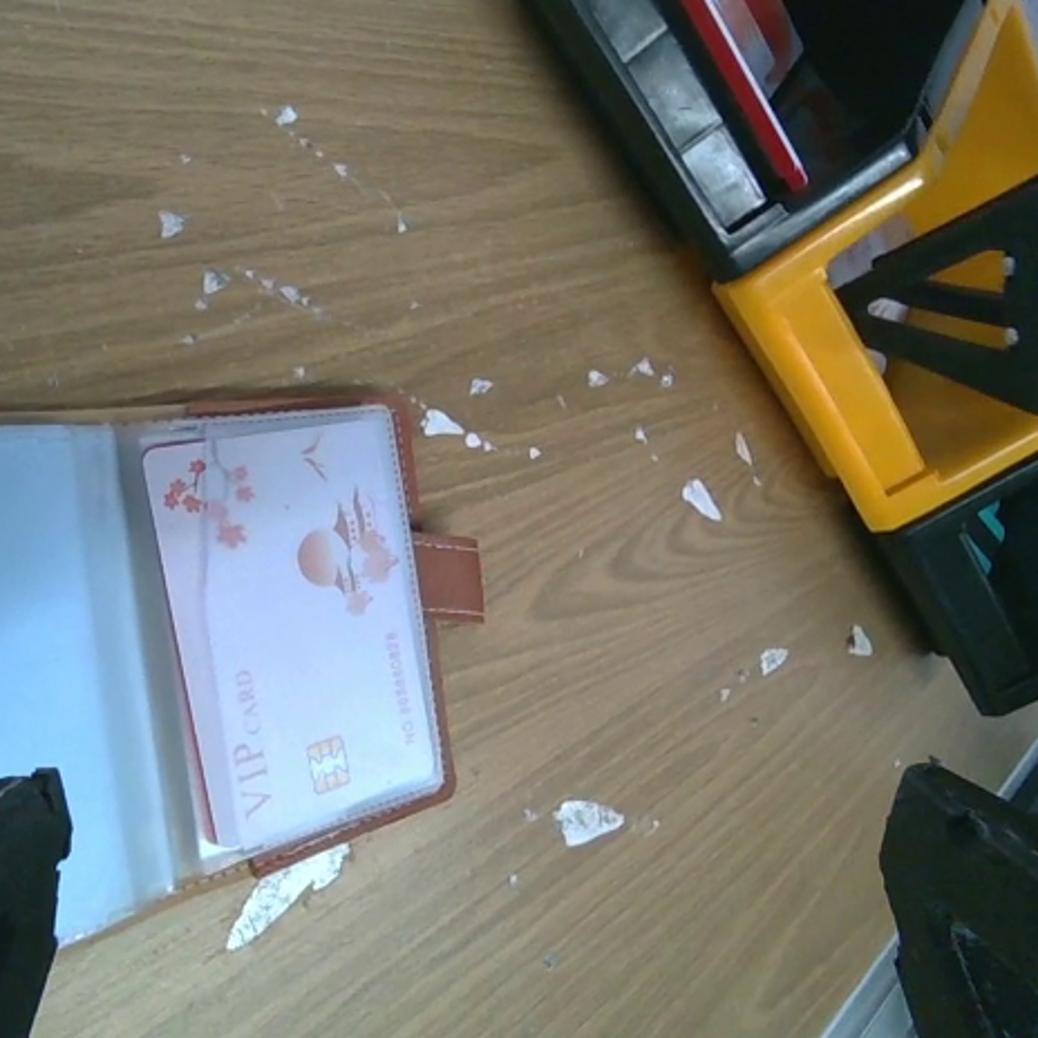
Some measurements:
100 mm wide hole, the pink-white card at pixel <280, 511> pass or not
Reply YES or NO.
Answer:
YES
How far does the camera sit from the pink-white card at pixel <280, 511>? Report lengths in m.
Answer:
~0.193 m
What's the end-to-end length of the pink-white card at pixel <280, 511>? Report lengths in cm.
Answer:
~9.2 cm
